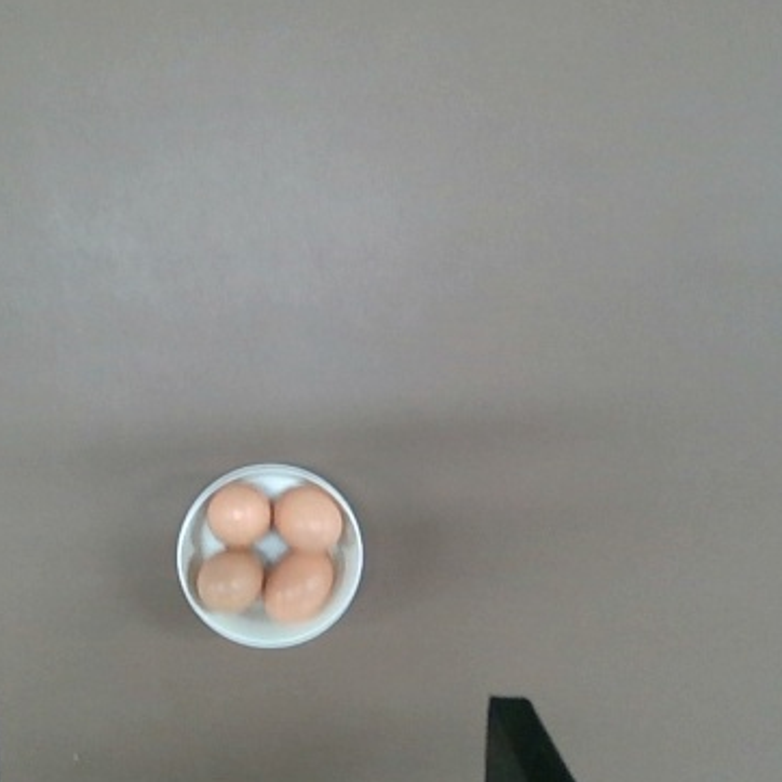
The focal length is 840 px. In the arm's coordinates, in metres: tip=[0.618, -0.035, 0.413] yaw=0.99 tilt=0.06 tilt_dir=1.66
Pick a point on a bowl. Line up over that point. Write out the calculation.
Bowl: pixel (251, 627)
Going straight down, the gripper lands at: (252, 450)
Error right in the picture ≈ -0.003 m
Error up in the picture ≈ -0.114 m
Picture right, in the arm's axes = (cos(yaw), sin(yaw)) = (cos(0.99), sin(0.99)) = (0.549, 0.836)
Picture up, in the arm's axes = (-sin(yaw), cos(yaw)) = (-0.836, 0.549)
Move = error right × picture right + error up × picture up = -0.003 × (0.549, 0.836) + (-0.114) × (-0.836, 0.549) = (0.094, -0.065) m
New position = tip + move = (0.618, -0.035) + (0.094, -0.065) = (0.712, -0.100) m
Distance to move = √(0.094² + (-0.065)²) = 0.114 m
Lined up before moving (within 0.02 m)? 0.114 ≥ 0.02, so no
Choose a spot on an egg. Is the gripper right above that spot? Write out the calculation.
Egg: pixel (301, 580)
Going straight down, the gripper lands at: (252, 450)
Error right in the picture ≈ 0.030 m
Error up in the picture ≈ -0.079 m
Picture right, in the arm's axes = (cos(yaw), sin(yaw)) = (cos(0.99), sin(0.99)) = (0.549, 0.836)
Picture up, in the arm's axes = (-sin(yaw), cos(yaw)) = (-0.836, 0.549)
Move = error right × picture right + error up × picture up = 0.030 × (0.549, 0.836) + (-0.079) × (-0.836, 0.549) = (0.083, -0.018) m
New position = tip + move = (0.618, -0.035) + (0.083, -0.018) = (0.701, -0.053) m
Distance to move = √(0.083² + (-0.018)²) = 0.085 m
Lined up (within 0.02 m)? 0.085 ≥ 0.02, so no
